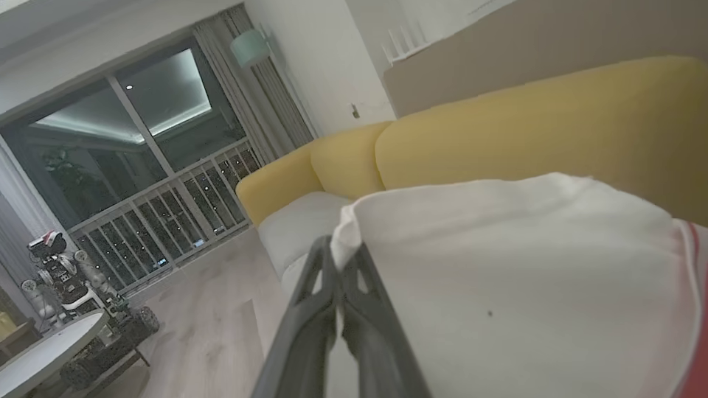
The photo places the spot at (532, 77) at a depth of one hundred nine centimetres.
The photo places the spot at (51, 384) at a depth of two hundred seventeen centimetres.
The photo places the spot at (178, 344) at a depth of two hundred fourteen centimetres.
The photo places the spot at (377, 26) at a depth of one hundred eighty-five centimetres.
